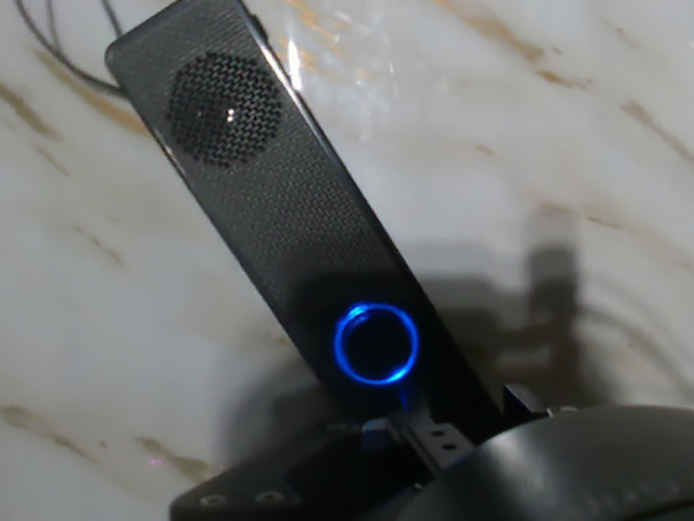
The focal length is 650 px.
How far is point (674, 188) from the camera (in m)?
0.33
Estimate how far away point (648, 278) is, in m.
0.34
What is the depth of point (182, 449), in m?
0.34
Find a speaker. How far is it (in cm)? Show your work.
Location: (197, 71)
Endpoints: (248, 274), (363, 199)
Apparent size = √((363 - 248)² + (274 - 199)²) = 137 px
True size ≈ 5.7 cm
Depth = focal length · true size / apparent size = 650 · 5.7 / 137 = 27.0 cm
